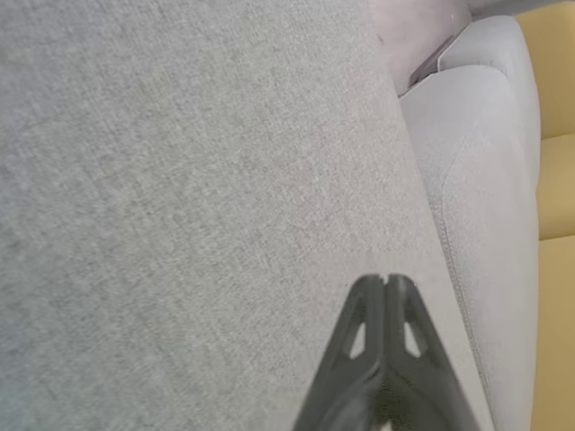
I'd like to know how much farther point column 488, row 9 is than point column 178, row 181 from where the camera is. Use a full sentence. Seen from the camera, point column 488, row 9 lies further off than point column 178, row 181 by about 308.1 centimeters.
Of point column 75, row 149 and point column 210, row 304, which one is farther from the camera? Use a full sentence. Of point column 210, row 304 and point column 75, row 149, the one farther from the camera is point column 210, row 304.
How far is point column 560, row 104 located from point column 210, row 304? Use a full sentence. Point column 210, row 304 lies at a distance from point column 560, row 104 of about 282.5 centimeters.
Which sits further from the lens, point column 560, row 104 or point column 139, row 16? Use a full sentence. When point column 139, row 16 and point column 560, row 104 are compared by camera distance, the farther is point column 560, row 104.
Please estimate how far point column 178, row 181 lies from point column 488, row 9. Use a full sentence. Going straight from point column 178, row 181 to point column 488, row 9 covers 361.7 centimeters.
